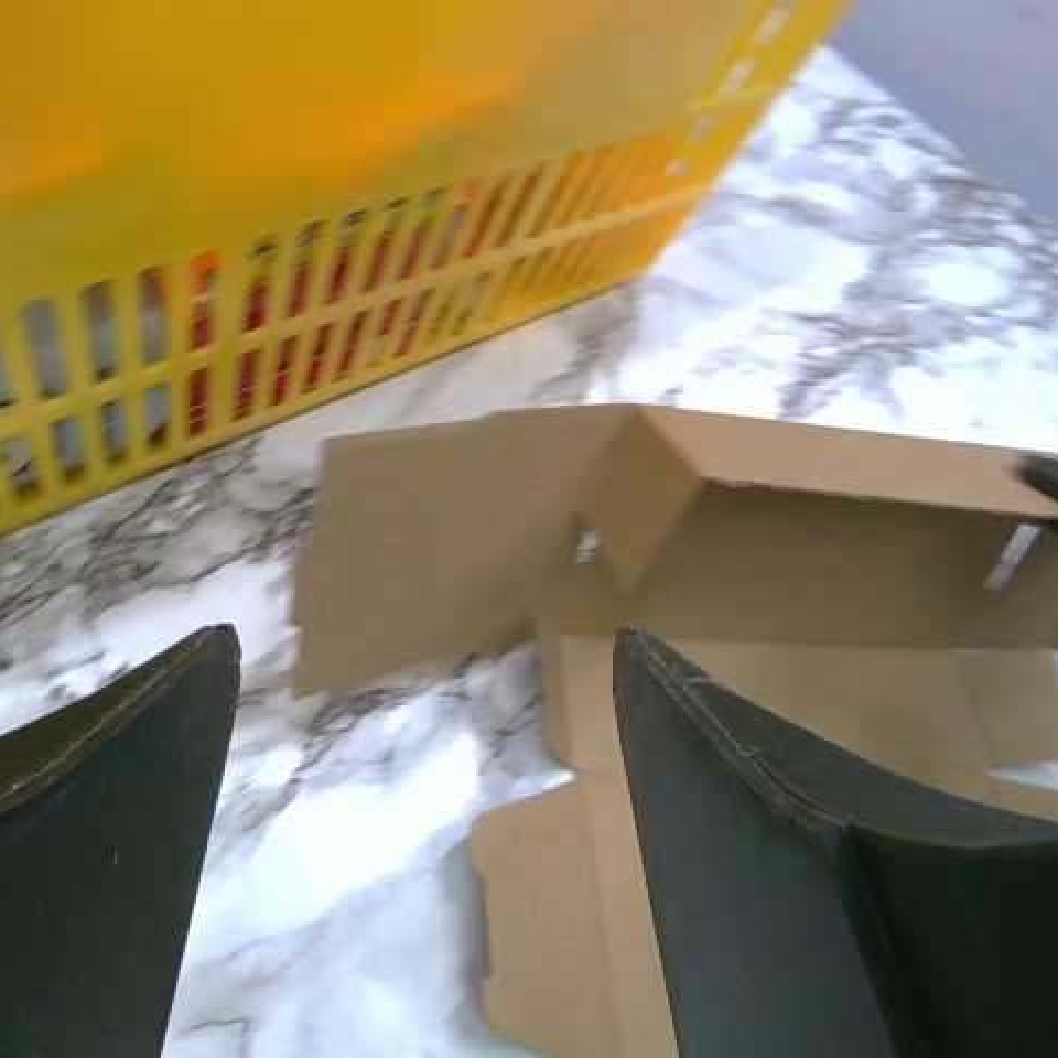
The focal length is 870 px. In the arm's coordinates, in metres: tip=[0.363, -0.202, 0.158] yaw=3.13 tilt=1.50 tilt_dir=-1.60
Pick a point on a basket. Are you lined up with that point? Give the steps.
Basket: pixel (73, 241)
Going straight down, the gripper lands at: (329, 864)
Offset right in the image ≈ -0.081 m
Offset up in the image ≈ 0.094 m
Image right, in the arm's axes = (cos(yaw), sin(yaw)) = (cos(3.13), sin(3.13)) = (-1.000, 0.012)
Image up, in the arm's axes = (-sin(yaw), cos(yaw)) = (-0.012, -1.000)
Move = offset right · image right + offset up · image up = -0.081 · (-1.000, 0.012) + 0.094 · (-0.012, -1.000) = (0.080, -0.095) m
Goal = tip + move = (0.363, -0.202) + (0.080, -0.095) = (0.443, -0.297) m
Distance to move = √(0.080² + (-0.095)²) = 0.124 m
Lined up (within 0.02 m)? 0.124 ≥ 0.02, so no
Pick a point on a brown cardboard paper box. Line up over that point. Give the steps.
Brown cardboard paper box: pixel (862, 583)
Going straight down, the gripper lands at: (329, 864)
Offset right in the image ≈ 0.185 m
Offset up in the image ≈ 0.101 m
Image right, in the arm's axes = (cos(yaw), sin(yaw)) = (cos(3.13), sin(3.13)) = (-1.000, 0.012)
Image up, in the arm's axes = (-sin(yaw), cos(yaw)) = (-0.012, -1.000)
Move = offset right · image right + offset up · image up = 0.185 · (-1.000, 0.012) + 0.101 · (-0.012, -1.000) = (-0.186, -0.099) m
Goal = tip + move = (0.363, -0.202) + (-0.186, -0.099) = (0.177, -0.301) m
Distance to move = √((-0.186)² + (-0.099)²) = 0.211 m
Lined up before moving (within 0.02 m)? 0.211 ≥ 0.02, so no
